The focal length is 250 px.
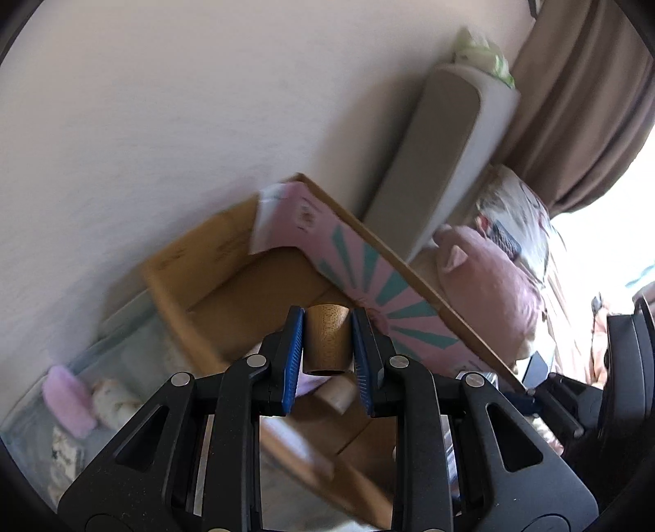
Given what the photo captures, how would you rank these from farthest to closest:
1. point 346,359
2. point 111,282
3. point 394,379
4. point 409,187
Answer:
point 409,187 > point 111,282 > point 346,359 > point 394,379

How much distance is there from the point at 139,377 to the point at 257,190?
0.902 ft

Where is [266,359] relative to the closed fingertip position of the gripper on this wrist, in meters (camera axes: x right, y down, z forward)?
(-0.020, -0.004, -0.054)

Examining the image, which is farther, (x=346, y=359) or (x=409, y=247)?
(x=409, y=247)

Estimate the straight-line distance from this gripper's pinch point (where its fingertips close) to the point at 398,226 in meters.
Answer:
0.451

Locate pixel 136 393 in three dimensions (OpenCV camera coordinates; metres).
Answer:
(-0.235, 0.159, 0.211)

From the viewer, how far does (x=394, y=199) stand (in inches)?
19.86

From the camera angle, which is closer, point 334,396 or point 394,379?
point 394,379

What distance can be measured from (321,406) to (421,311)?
141 mm

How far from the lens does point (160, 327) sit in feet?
0.863

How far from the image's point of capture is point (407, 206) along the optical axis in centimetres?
48.7

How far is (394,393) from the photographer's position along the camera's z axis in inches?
2.57

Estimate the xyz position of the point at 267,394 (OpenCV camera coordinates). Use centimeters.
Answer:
(-1.8, 3.8, 6.6)

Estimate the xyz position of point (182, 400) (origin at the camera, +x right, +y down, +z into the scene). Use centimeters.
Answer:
(-4.2, 4.0, 5.7)

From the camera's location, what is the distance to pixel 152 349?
0.809ft

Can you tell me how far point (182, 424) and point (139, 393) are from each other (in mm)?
277

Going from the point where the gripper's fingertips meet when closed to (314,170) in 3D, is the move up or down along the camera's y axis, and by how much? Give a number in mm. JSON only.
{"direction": "up", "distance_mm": 161}

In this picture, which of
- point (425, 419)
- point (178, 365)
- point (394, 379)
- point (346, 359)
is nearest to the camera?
point (425, 419)

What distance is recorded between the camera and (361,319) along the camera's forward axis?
105 millimetres

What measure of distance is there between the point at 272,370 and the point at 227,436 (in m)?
0.030

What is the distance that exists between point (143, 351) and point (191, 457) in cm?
28.2

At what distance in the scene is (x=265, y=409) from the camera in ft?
0.210

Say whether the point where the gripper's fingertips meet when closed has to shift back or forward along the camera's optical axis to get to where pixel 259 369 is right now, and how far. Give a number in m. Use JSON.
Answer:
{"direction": "back", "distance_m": 0.059}

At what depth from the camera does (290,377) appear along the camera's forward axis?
0.075m

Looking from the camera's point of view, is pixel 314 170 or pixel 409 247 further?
pixel 409 247

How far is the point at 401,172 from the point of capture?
1.494 ft

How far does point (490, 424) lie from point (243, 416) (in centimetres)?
6.3
